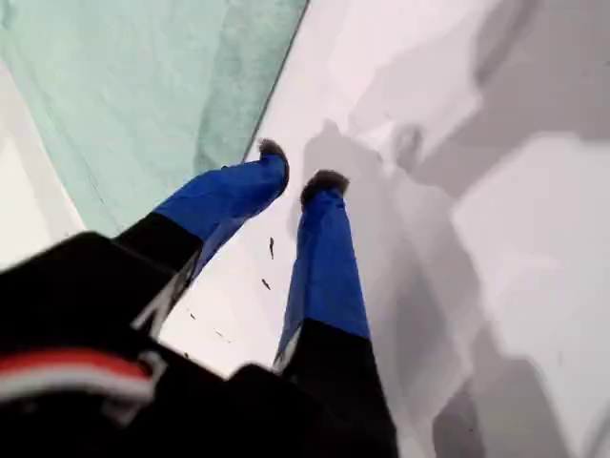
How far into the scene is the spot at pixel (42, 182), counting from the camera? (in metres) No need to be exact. Close to 0.35 metres.
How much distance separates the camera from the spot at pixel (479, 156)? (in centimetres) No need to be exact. I'd say 16 centimetres.
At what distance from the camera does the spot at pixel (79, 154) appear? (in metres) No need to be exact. 0.31 metres or so.
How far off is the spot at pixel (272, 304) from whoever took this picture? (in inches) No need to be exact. Estimated at 9 inches.
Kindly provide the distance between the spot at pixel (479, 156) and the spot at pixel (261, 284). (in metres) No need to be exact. Best guess: 0.13 metres.
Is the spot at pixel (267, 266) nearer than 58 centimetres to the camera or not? Yes.
